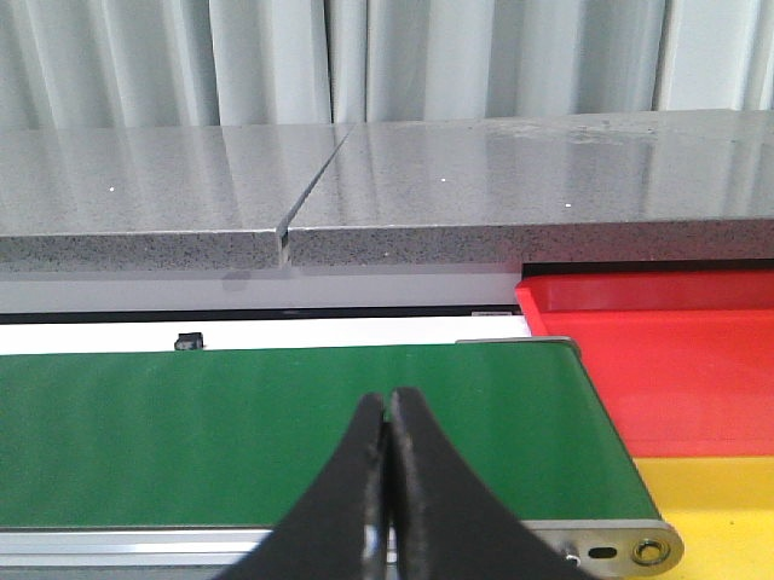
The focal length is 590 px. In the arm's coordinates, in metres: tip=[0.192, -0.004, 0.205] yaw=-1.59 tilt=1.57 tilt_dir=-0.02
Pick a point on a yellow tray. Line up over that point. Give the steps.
Yellow tray: pixel (716, 500)
Spot straight below the gripper: below the image
Offset right in the image: about 0.177 m
Offset up in the image: about 0.176 m
Image right, in the arm's axes = (cos(yaw), sin(yaw)) = (cos(-1.59), sin(-1.59)) = (-0.019, -1.000)
Image up, in the arm's axes = (-sin(yaw), cos(yaw)) = (1.000, -0.019)
Move = offset right * image right + offset up * image up = 0.177 * (-0.019, -1.000) + 0.176 * (1.000, -0.019) = (0.173, -0.180) m
Goal = tip + move = (0.192, -0.004) + (0.173, -0.180) = (0.365, -0.184) m
Length of the move = sqrt(0.173^2 + (-0.180)^2) = 0.250 m
Lined up already (within 0.02 m)? 0.250 >= 0.02, so no
